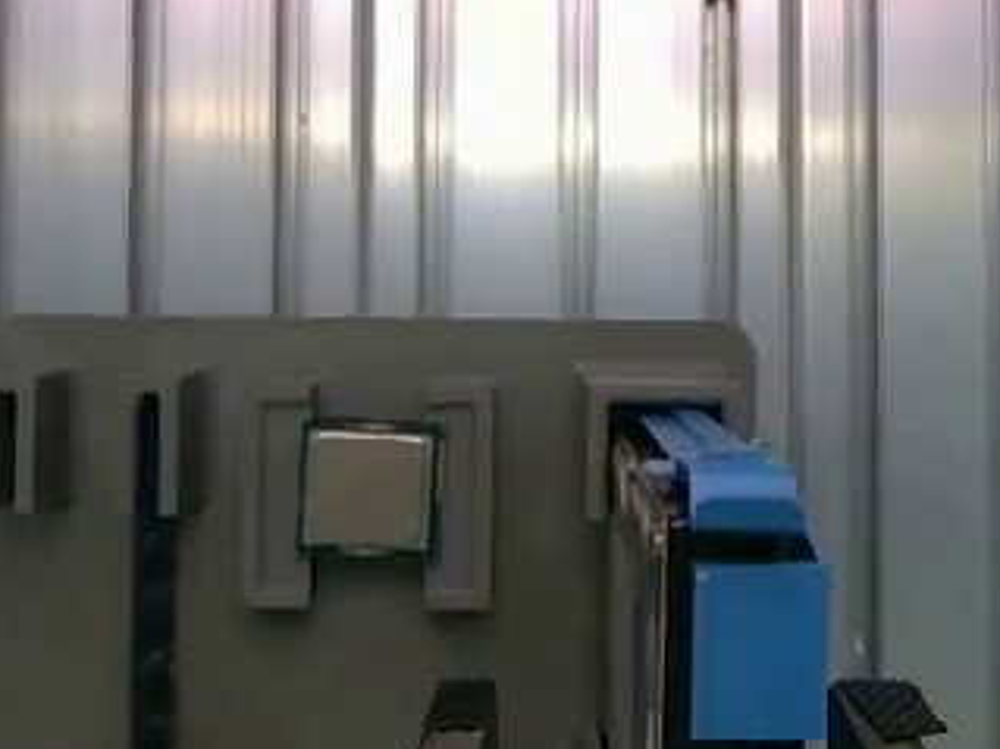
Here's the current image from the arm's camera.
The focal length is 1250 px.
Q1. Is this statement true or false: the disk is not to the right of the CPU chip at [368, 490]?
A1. False.

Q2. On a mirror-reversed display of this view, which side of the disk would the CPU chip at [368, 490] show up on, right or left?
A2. Right.

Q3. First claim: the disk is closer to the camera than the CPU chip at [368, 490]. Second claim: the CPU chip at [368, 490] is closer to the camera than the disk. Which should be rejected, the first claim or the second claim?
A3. The second claim.

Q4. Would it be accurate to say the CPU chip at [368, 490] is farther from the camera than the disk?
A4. Yes.

